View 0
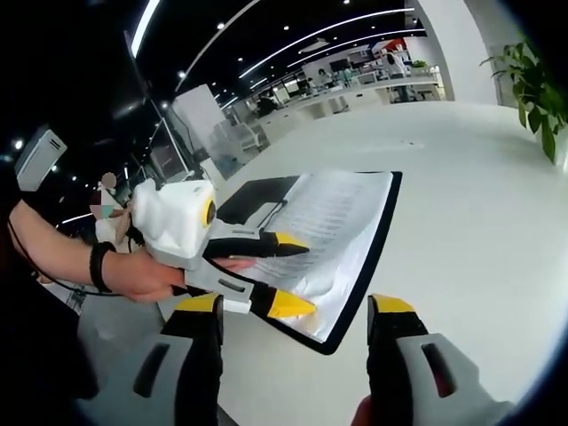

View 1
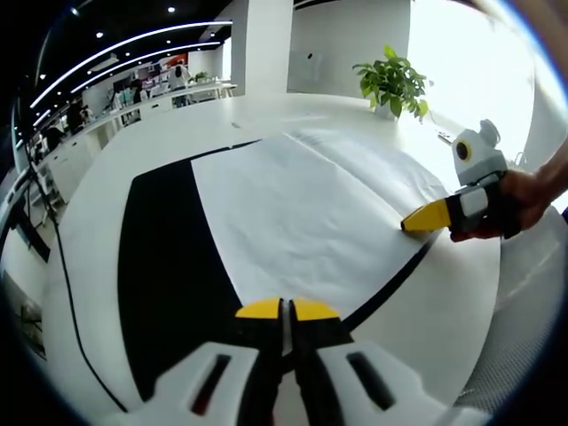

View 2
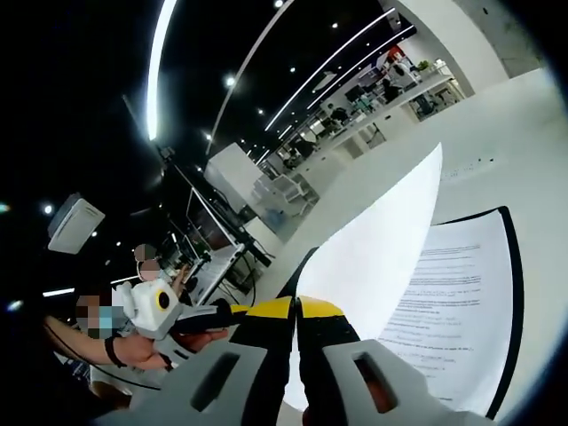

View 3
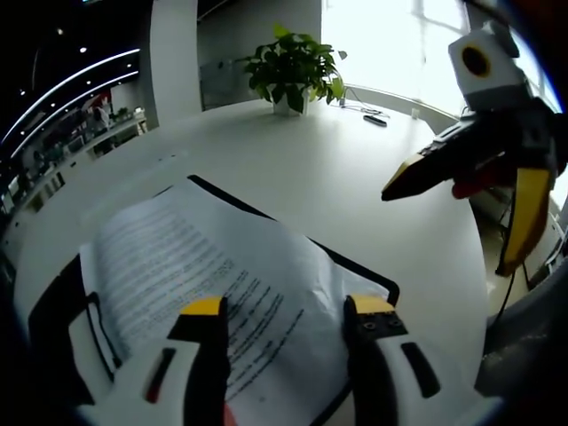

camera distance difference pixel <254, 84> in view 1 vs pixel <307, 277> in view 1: 212 cm
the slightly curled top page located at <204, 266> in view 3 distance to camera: 14 cm
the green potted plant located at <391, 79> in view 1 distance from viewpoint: 57 cm
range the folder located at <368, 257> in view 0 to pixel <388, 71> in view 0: 473 cm
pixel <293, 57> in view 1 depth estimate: 261 cm
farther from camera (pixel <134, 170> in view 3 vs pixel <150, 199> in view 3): Pixel <134, 170> in view 3
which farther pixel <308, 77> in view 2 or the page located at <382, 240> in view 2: Pixel <308, 77> in view 2
